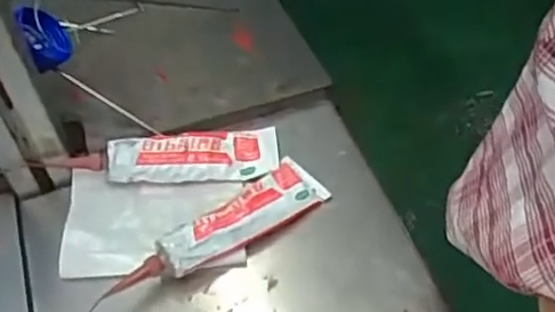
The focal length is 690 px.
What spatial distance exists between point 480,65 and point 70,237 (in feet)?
3.929

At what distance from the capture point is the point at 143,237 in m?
0.416

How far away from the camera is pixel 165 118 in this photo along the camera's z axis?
0.474 m

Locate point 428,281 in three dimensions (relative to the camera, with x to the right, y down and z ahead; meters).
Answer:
(0.086, 0.072, 0.395)

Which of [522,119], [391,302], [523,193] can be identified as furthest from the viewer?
[391,302]

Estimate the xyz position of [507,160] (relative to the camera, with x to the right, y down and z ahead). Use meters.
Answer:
(0.103, 0.002, 0.307)

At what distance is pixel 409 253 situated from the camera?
1.337 feet

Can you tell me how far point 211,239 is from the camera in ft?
1.299

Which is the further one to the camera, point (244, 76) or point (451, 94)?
point (451, 94)

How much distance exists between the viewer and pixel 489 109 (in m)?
1.463

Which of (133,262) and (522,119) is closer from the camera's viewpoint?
(522,119)

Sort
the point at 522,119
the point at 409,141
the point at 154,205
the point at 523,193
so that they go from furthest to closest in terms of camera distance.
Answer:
the point at 409,141, the point at 154,205, the point at 522,119, the point at 523,193

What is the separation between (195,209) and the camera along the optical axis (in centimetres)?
44.1

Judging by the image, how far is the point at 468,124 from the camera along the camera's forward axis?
144.7 cm

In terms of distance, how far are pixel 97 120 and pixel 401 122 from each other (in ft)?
3.307

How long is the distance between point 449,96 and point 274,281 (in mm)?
1128

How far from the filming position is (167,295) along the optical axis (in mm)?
395

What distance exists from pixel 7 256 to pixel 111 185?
75mm

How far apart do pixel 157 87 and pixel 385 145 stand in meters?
0.950

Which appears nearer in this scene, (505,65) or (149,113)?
(149,113)

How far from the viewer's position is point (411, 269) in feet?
1.316

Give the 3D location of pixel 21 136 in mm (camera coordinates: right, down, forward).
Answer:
(-157, -12, 426)

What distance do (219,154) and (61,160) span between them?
0.100 m
